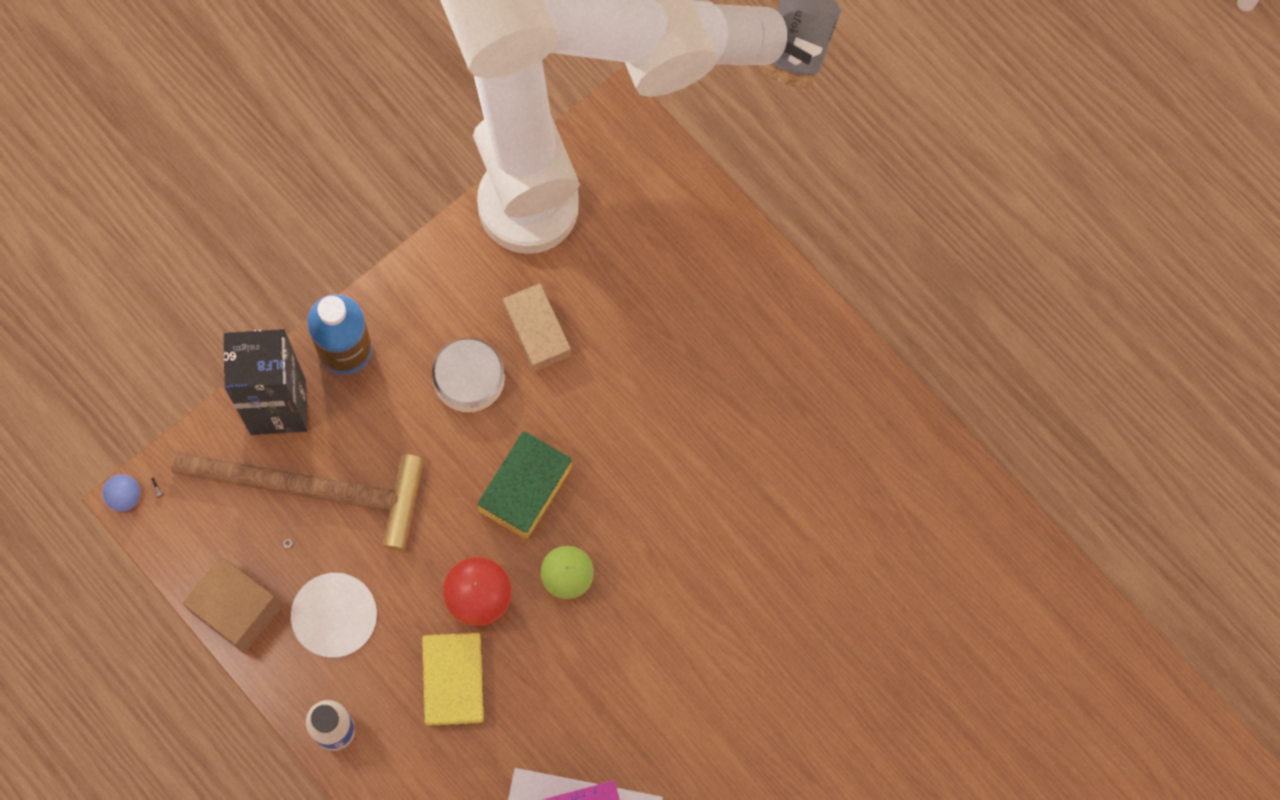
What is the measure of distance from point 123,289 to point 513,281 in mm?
901

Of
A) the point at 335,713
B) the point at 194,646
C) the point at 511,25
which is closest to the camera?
the point at 511,25

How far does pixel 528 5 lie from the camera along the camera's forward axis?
204.0 centimetres

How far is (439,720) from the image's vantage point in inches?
95.84

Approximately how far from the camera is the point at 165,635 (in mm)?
3111

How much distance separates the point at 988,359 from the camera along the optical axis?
326.6 centimetres

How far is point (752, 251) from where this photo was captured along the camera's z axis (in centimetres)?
262.5

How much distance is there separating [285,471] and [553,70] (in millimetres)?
1084

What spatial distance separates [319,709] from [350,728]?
0.217ft

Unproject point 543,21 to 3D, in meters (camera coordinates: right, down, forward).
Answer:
(-0.092, -0.360, 2.044)

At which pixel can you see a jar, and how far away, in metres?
(809, 29), 2.413 metres

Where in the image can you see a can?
[468,374]

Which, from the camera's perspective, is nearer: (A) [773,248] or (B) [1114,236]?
(A) [773,248]

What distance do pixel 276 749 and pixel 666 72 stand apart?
1.298 metres

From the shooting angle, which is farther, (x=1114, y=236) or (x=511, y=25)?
(x=1114, y=236)

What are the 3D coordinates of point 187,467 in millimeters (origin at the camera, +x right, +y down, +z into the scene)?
(-528, 79, 2504)

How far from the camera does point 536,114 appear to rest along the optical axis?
7.475ft

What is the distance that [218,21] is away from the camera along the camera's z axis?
132.77 inches

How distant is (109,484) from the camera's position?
8.136ft
